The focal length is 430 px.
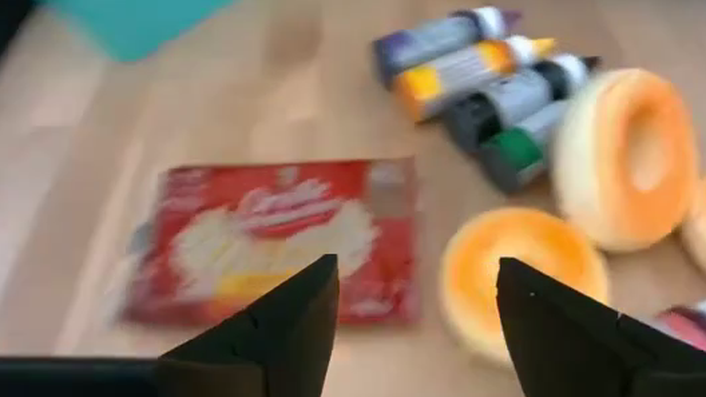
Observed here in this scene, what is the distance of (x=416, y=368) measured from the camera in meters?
0.22

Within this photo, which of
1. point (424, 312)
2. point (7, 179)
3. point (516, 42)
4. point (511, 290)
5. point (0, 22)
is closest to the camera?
point (511, 290)

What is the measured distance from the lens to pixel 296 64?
0.36 m

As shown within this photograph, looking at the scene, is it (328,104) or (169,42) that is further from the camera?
(169,42)

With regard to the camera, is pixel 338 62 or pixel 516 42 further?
pixel 338 62

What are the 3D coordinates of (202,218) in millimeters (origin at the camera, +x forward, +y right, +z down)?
(274, -93, 12)

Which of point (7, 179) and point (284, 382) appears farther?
point (7, 179)

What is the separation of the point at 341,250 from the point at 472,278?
0.07m

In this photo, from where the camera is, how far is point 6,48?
0.42 meters

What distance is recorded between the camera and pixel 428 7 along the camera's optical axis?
38.3cm

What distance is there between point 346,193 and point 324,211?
18 millimetres

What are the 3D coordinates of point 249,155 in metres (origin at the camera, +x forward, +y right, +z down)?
(0.310, -0.073, -0.030)

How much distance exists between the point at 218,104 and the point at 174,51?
0.292 ft

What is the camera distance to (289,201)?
268 mm

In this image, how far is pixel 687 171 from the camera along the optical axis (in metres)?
0.22

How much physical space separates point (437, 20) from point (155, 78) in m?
0.24

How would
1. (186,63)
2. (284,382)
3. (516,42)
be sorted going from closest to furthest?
(284,382) → (516,42) → (186,63)

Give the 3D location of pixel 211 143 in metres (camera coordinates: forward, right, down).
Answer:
(0.321, -0.102, -0.040)

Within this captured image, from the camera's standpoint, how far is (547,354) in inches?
3.05

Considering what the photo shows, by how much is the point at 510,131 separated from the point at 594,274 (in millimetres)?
95

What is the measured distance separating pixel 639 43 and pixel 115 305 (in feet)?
1.36

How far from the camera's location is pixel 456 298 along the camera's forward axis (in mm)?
210

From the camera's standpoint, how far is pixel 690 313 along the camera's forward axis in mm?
191
